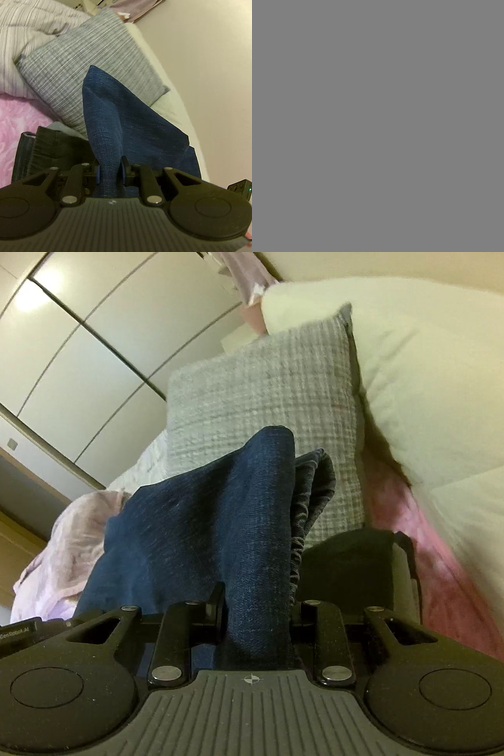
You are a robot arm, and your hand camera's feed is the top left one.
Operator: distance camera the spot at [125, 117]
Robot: 0.193 m
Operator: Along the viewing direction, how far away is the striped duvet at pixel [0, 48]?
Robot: 0.205 m
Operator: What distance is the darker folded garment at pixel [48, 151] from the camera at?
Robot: 0.215 m
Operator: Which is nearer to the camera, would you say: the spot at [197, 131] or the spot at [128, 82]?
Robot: The spot at [128, 82]
